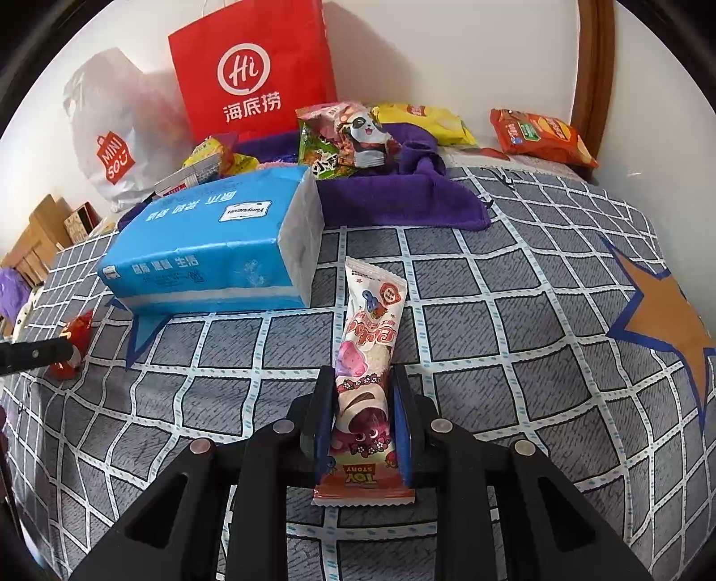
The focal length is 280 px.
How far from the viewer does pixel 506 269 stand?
0.529 feet

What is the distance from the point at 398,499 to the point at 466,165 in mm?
330

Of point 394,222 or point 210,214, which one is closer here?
point 210,214

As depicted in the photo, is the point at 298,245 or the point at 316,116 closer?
the point at 298,245

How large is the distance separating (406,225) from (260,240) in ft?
0.395

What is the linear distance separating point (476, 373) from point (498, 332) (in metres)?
0.028

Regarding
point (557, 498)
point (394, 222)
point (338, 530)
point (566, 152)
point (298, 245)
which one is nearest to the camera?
point (557, 498)

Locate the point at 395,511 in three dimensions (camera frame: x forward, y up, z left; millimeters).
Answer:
(80, -76, -12)

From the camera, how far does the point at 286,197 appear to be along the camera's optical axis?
0.134 metres

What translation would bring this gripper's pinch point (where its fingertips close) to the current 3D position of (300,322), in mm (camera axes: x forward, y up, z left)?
(20, 26, 36)

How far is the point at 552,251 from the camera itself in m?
0.171

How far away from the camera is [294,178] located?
0.150m

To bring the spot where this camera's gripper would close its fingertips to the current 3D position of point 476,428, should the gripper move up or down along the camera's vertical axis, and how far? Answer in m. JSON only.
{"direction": "down", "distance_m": 0.018}

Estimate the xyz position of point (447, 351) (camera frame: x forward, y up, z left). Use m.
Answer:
(0.131, -0.024, -0.041)

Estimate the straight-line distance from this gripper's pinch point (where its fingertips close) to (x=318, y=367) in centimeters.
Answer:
2.4

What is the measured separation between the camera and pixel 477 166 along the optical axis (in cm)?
26.1

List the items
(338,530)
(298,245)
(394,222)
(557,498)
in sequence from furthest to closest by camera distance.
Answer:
(394,222) → (298,245) → (338,530) → (557,498)

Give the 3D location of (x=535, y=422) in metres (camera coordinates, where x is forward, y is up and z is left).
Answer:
(0.100, -0.054, -0.079)

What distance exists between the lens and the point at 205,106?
285 mm

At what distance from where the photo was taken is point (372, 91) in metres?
0.363

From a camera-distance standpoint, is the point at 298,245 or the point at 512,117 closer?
the point at 298,245

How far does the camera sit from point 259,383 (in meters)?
0.127

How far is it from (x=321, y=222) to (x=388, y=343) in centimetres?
12.2

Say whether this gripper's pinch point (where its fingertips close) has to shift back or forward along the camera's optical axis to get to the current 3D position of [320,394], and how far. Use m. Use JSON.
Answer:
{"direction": "back", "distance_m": 0.037}

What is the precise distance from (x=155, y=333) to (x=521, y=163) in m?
0.459

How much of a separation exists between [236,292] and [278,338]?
35 millimetres

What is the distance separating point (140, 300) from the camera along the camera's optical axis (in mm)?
149
